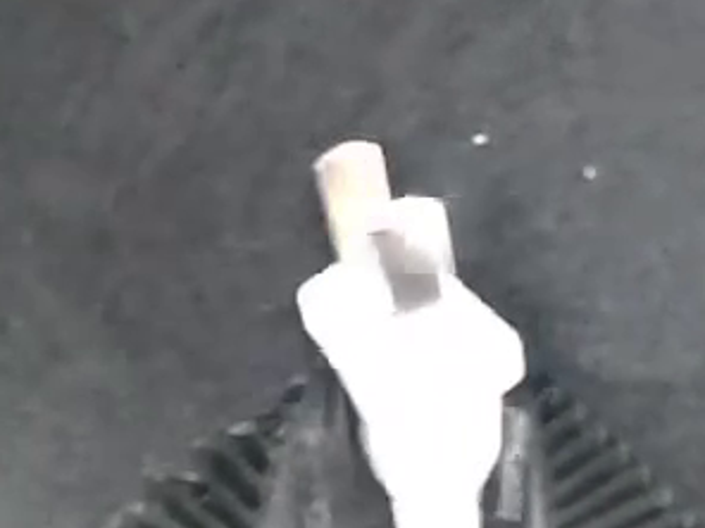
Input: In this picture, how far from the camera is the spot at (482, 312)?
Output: Approx. 0.109 metres
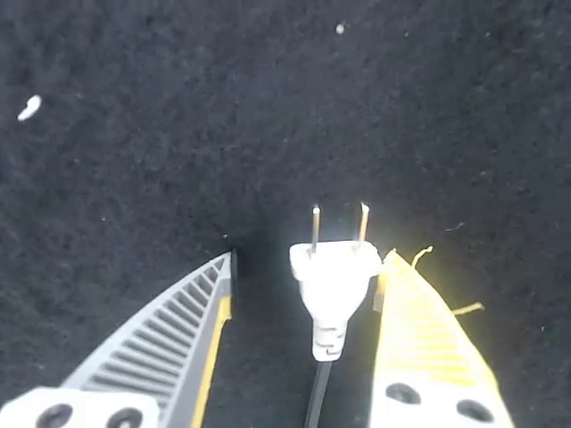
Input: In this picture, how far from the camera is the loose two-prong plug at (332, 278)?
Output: Approx. 0.114 metres
